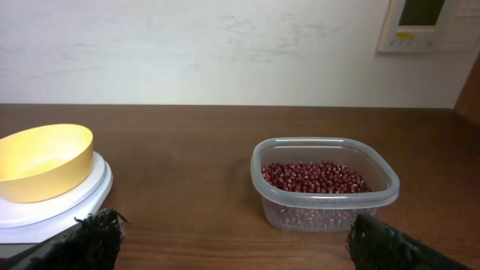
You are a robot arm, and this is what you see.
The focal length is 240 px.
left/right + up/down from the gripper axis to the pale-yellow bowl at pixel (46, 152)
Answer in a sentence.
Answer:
The gripper should go 0.272 metres left and 0.093 metres down.
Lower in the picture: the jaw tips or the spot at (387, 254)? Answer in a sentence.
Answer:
In the picture, the spot at (387, 254) appears lower than the jaw tips.
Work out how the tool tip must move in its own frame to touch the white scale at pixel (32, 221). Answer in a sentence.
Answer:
The TCP reaches the white scale at pixel (32, 221) after a tool-frame translation of 0.226 metres left, 0.125 metres down and 0.127 metres forward.
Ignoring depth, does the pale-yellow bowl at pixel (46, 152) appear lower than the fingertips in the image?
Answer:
No.
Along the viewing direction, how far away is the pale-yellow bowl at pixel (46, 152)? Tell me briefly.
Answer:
Around 0.340 metres.
